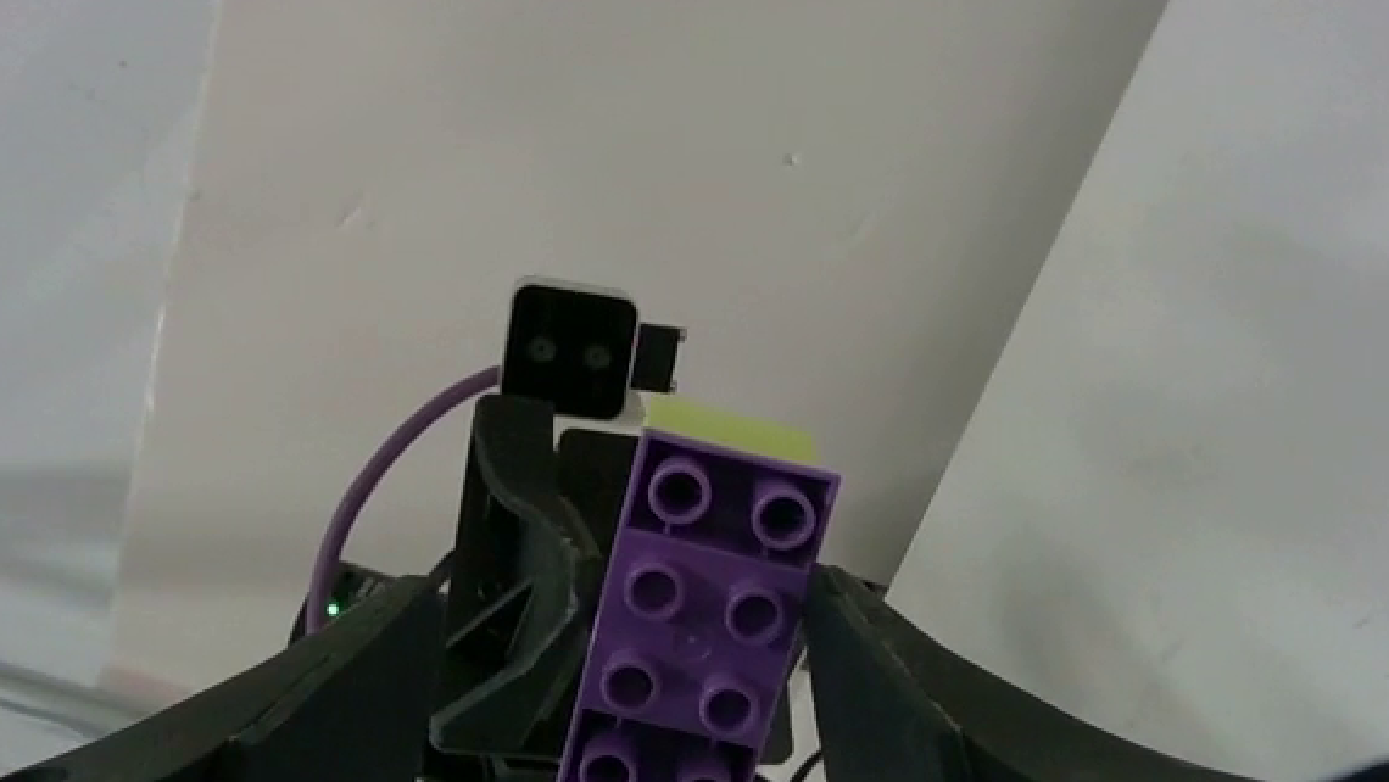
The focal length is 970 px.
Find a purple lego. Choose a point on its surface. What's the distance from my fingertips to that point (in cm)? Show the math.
Where the fingertips would meet: at (621, 587), depth: about 14.9 cm
Purple lego: at (717, 527), depth: about 15.2 cm
Ahead = object depth - fingertip depth = 15.2 - 14.9 = 0.3 cm
Right of the fingertips: about 1.5 cm
Down from the fingertips: about -0.9 cm
Distance = sqrt(ahead^2 + right^2 + down^2) = sqrt(0.3^2 + 1.5^2 + (-0.9)^2) = 1.8 cm
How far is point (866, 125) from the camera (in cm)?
64.5
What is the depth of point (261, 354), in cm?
72.0
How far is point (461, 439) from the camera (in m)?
0.73
